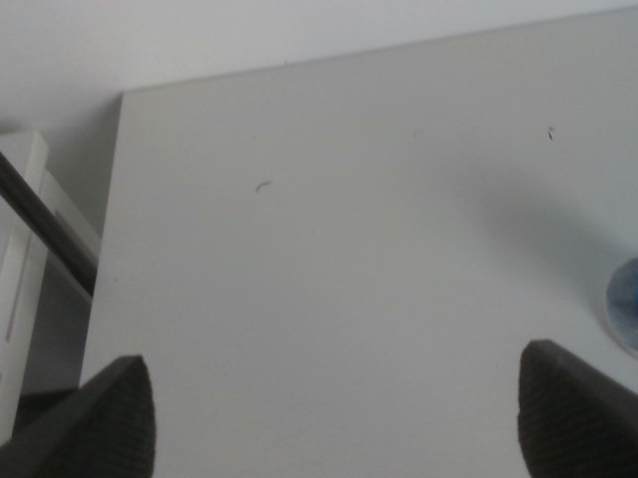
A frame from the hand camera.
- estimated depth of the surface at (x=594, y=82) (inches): 21.9
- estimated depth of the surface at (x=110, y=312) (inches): 19.4
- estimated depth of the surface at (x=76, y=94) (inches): 25.0
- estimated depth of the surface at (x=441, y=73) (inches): 23.3
